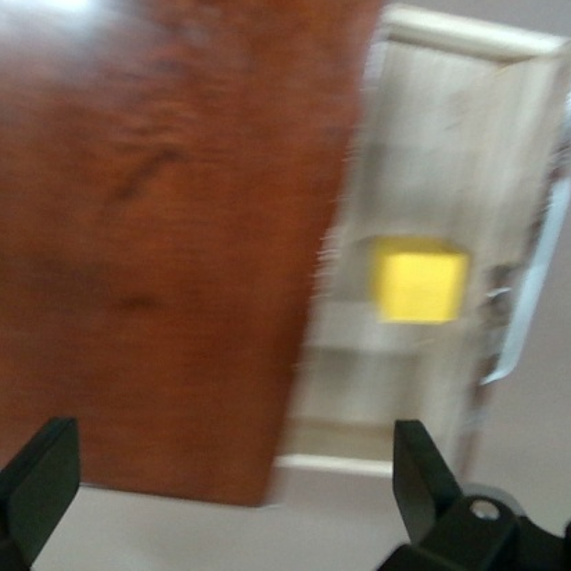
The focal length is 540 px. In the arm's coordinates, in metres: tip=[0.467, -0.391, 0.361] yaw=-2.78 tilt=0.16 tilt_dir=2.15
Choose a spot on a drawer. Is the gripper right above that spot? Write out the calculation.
Drawer: at (473, 129)
Going straight down, the gripper lands at: (241, 284)
Gap right in the image ~ 0.174 m
Gap up in the image ~ 0.084 m
Image right, in the arm's axes = (cos(yaw), sin(yaw)) = (cos(-2.78), sin(-2.78)) = (-0.935, -0.354)
Image up, in the arm's axes = (-sin(yaw), cos(yaw)) = (0.354, -0.935)
Move = gap right * image right + gap up * image up = 0.174 * (-0.935, -0.354) + 0.084 * (0.354, -0.935) = (-0.133, -0.140) m
Goal = tip + move = (0.467, -0.391) + (-0.133, -0.140) = (0.334, -0.531) m
Length of the move = sqrt((-0.133)**2 + (-0.140)**2) = 0.193 m
Lined up (within 0.02 m)? 0.193 >= 0.02, so no
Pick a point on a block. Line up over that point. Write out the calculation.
Block: at (419, 279)
Going straight down, the gripper lands at: (241, 284)
Gap right in the image ~ 0.129 m
Gap up in the image ~ -0.023 m
Image right, in the arm's axes = (cos(yaw), sin(yaw)) = (cos(-2.78), sin(-2.78)) = (-0.935, -0.354)
Image up, in the arm's axes = (-sin(yaw), cos(yaw)) = (0.354, -0.935)
Move = gap right * image right + gap up * image up = 0.129 * (-0.935, -0.354) + (-0.023) * (0.354, -0.935) = (-0.129, -0.024) m
Goal = tip + move = (0.467, -0.391) + (-0.129, -0.024) = (0.338, -0.415) m
Length of the move = sqrt((-0.129)**2 + (-0.024)**2) = 0.131 m
Lined up before the move (within 0.02 m)? 0.131 >= 0.02, so no
